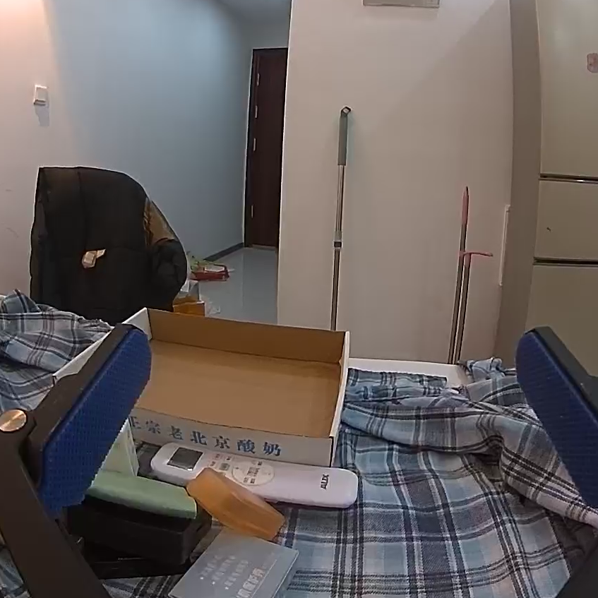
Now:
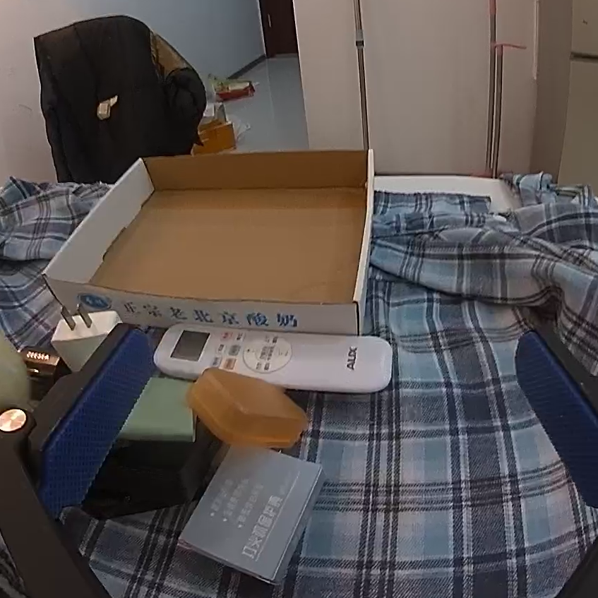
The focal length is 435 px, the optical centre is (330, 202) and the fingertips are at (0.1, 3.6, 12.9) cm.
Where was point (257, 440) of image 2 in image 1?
[246, 525]
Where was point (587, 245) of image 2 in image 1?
[526, 406]
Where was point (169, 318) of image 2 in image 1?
[166, 436]
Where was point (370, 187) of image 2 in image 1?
[345, 363]
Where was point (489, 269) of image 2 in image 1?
[441, 425]
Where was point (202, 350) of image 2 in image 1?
[195, 464]
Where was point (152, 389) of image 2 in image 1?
[149, 479]
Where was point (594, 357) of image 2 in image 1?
[529, 483]
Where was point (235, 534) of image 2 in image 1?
[222, 593]
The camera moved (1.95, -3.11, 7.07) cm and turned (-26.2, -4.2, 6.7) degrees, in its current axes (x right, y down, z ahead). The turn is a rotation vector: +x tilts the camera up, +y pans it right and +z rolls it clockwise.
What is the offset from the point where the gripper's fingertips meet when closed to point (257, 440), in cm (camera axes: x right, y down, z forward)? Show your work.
In image 1: (246, 525)
Lens distortion: too large to triangulate
Estimated depth ≈ 17.6 cm
Right of the camera ≈ -3.4 cm
Down from the camera ≈ 10.9 cm
Offset = (right, down, depth) - fingertips = (-3.4, 10.9, 17.6) - (0.1, 3.6, 12.9) = (-3.5, 7.3, 4.7) cm
Would the fingertips close on that exact spot? no
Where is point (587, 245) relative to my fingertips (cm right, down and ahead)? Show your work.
In image 1: (526, 406)
Lens distortion: too large to triangulate
Estimated depth ≈ 27.6 cm
Right of the camera ≈ 18.7 cm
Down from the camera ≈ 3.1 cm
Offset = (right, down, depth) - fingertips = (18.7, 3.1, 27.6) - (0.1, 3.6, 12.9) = (18.6, -0.5, 14.7) cm
Would the fingertips close on that exact spot? no
